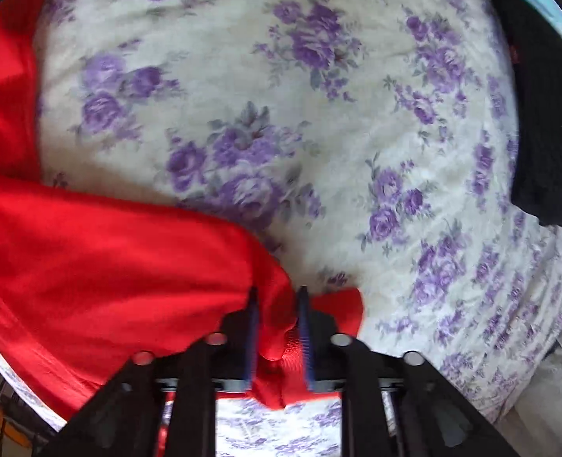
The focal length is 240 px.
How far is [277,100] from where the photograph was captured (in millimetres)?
104

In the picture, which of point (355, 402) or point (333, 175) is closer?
point (355, 402)

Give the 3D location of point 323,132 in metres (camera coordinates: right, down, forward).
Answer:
(0.021, -0.048, 0.113)

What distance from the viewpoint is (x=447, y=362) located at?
0.234 meters

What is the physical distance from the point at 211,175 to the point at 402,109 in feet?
0.371

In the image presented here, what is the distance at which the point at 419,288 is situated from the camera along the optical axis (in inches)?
6.34

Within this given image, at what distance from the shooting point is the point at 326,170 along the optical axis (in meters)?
0.119

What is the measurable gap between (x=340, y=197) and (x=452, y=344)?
254 millimetres

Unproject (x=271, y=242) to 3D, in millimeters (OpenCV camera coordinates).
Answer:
(-5, 7, 124)

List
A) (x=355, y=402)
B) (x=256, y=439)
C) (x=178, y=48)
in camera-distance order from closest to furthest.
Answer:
(x=355, y=402)
(x=178, y=48)
(x=256, y=439)

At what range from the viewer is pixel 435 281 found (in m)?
0.164

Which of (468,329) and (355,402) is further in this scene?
(468,329)

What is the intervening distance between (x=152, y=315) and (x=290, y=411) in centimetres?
16.8

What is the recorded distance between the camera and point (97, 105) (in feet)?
0.273

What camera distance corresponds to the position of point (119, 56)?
7.8cm

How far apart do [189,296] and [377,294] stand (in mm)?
119

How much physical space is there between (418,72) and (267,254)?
0.145 meters

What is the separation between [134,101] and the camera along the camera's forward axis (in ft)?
0.291

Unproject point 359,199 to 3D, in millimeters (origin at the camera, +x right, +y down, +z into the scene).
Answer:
(43, -16, 127)

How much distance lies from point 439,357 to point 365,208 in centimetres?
24.3

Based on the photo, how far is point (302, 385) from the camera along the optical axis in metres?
0.124

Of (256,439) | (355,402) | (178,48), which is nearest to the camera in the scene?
(355,402)

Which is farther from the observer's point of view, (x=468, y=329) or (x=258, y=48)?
(x=468, y=329)
